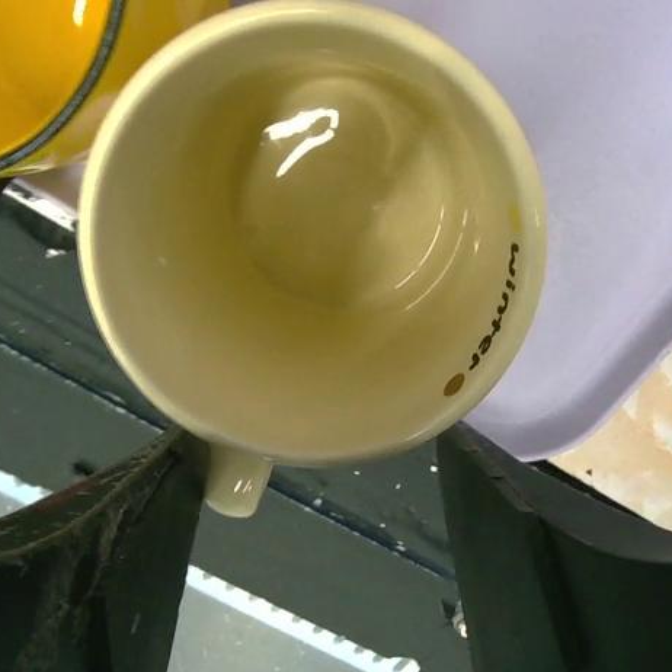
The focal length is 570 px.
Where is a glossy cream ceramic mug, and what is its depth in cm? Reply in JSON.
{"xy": [312, 243], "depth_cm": 13.4}
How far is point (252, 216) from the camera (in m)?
0.133
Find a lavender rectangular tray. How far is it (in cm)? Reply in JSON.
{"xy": [661, 109], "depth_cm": 17.0}
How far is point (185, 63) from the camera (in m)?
0.094
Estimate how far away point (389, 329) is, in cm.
12.5
